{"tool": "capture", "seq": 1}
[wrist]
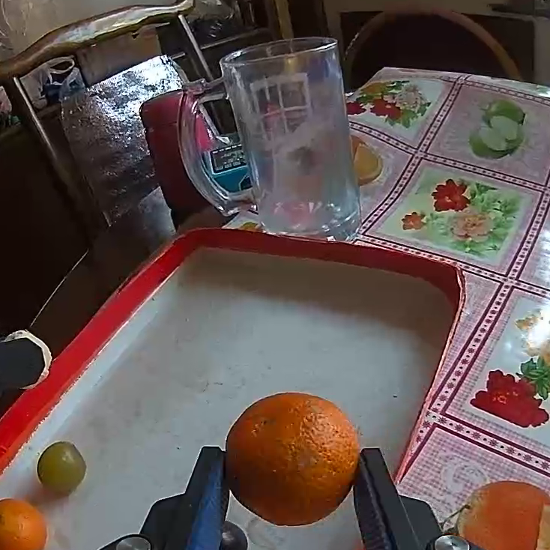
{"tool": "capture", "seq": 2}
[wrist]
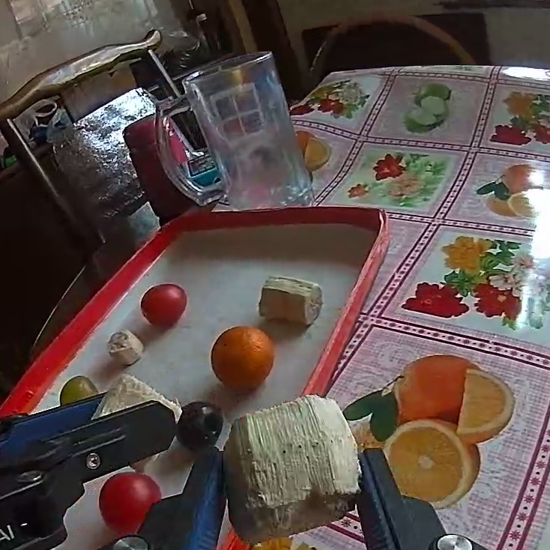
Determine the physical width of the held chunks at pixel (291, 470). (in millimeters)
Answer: 32 mm
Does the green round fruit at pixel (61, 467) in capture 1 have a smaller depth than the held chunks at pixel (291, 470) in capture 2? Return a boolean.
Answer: False
